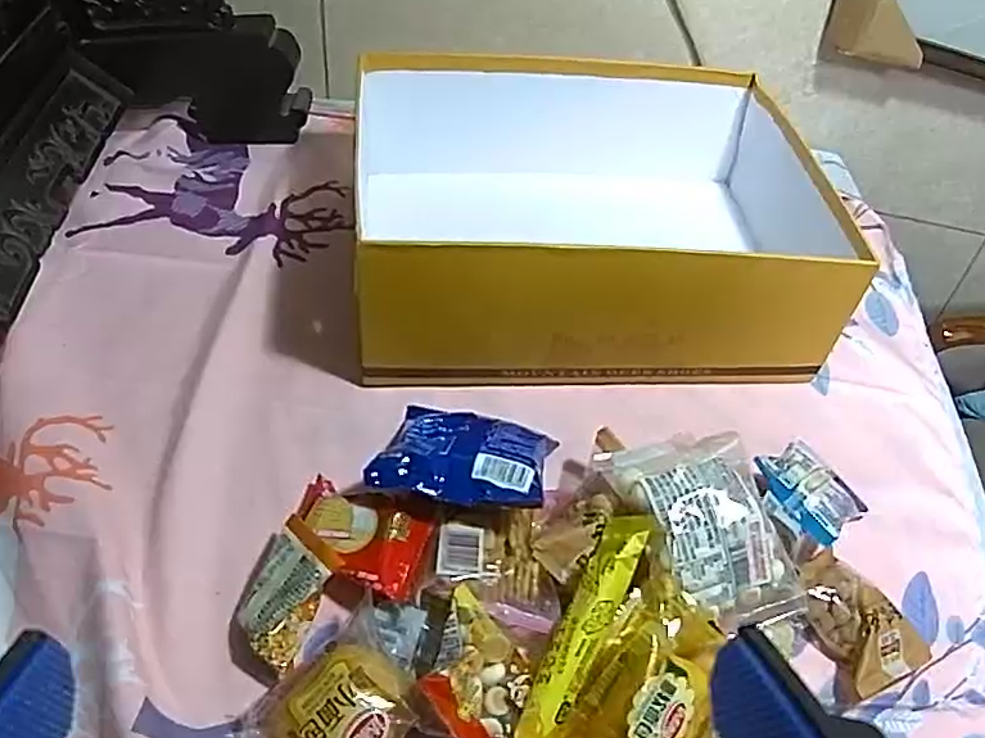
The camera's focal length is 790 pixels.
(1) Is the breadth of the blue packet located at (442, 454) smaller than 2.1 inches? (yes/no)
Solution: no
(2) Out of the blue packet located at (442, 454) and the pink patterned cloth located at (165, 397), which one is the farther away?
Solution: the pink patterned cloth
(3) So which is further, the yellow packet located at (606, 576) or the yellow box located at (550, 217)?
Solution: the yellow box
